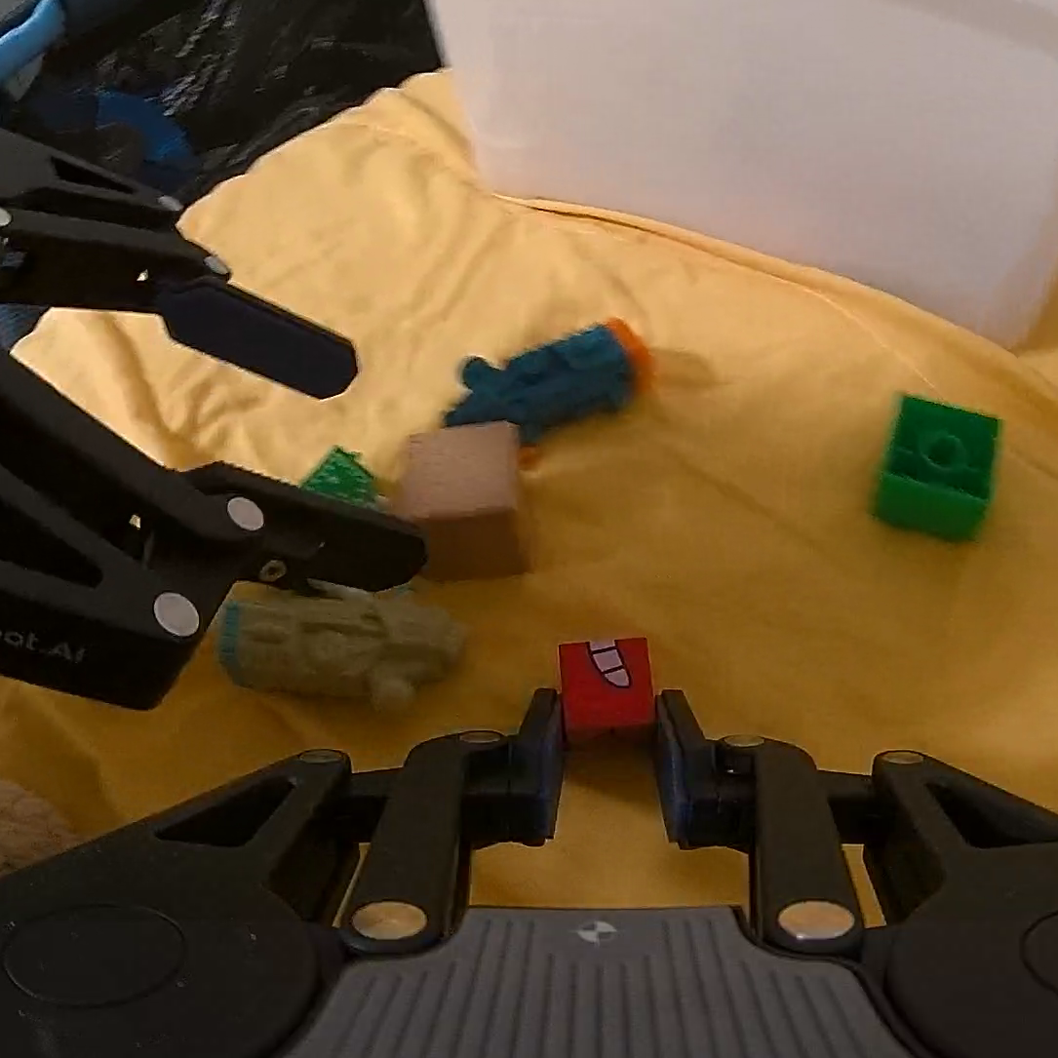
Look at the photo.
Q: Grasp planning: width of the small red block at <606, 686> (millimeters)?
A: 17 mm
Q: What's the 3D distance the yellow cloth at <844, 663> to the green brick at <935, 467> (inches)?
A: 2.2 in
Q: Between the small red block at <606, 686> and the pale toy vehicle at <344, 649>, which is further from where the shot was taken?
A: the pale toy vehicle
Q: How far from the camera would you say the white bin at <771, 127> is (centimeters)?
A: 19.5 cm
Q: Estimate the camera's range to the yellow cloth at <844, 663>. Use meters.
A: 0.165 m
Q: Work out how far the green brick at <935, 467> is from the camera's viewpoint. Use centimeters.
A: 17.3 cm
